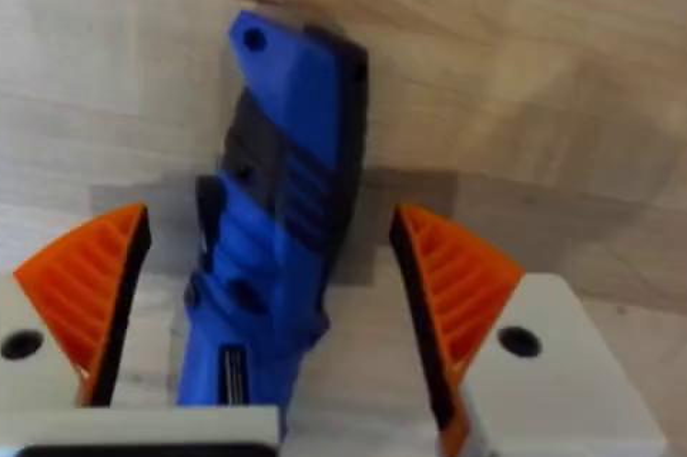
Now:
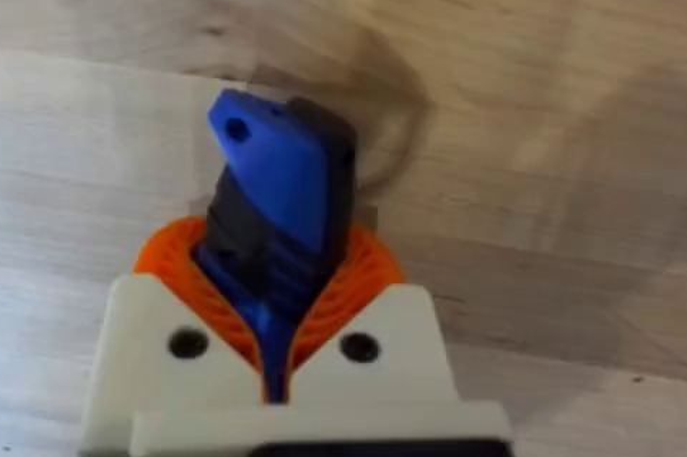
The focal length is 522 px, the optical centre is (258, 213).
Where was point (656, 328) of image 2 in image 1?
[642, 261]
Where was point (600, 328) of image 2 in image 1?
[593, 261]
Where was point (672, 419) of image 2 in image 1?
[650, 351]
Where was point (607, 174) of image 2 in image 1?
[609, 108]
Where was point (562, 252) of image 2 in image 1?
[564, 186]
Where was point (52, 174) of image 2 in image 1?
[66, 100]
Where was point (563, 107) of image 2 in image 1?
[574, 41]
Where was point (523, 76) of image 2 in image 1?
[540, 8]
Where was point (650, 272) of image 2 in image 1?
[641, 206]
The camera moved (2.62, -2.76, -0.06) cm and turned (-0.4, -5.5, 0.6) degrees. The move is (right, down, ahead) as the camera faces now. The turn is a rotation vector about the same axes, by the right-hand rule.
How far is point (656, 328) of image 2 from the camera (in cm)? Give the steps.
Match in image 1: (642, 261)
Lens distortion: small
Without the rotation = (642, 261) rotated by (0.4, 5.5, -0.6) degrees = (726, 256)
Disparity in y = 256 − 328 = -72 px
Pixels from centre = 256 − 213 = 43 px
Depth = (focal length × move down − pixels from centre × move ahead) / disparity = (522 × (-2.76) − 43 × (-0.06)) / (-72) = (-1440.72 − (-2.58)) / (-72) = -1438.14 / (-72) = 20.0 cm
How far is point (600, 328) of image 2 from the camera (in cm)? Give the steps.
Match in image 1: (593, 261)
Lens distortion: small
Without the rotation = (593, 261) rotated by (0.4, 5.5, -0.6) degrees = (669, 257)
Disparity in y = 257 − 328 = -71 px
Pixels from centre = 257 − 213 = 44 px
Depth = (focal length × move down − pixels from centre × move ahead) / disparity = (522 × (-2.76) − 44 × (-0.06)) / (-71) = (-1440.72 − (-2.64)) / (-71) = -1438.08 / (-71) = 20.3 cm
